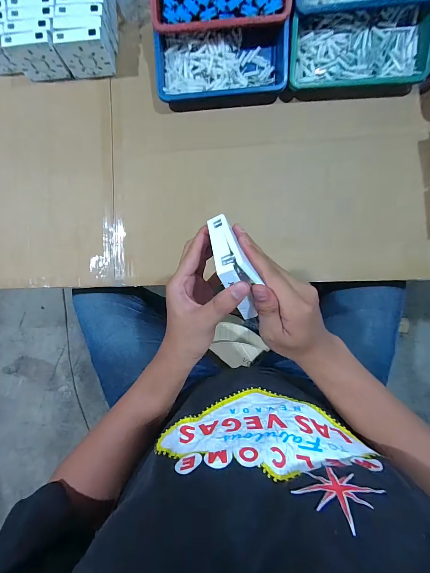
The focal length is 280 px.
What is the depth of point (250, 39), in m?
0.492
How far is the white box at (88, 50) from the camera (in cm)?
51.7
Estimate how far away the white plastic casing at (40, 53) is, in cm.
53.2
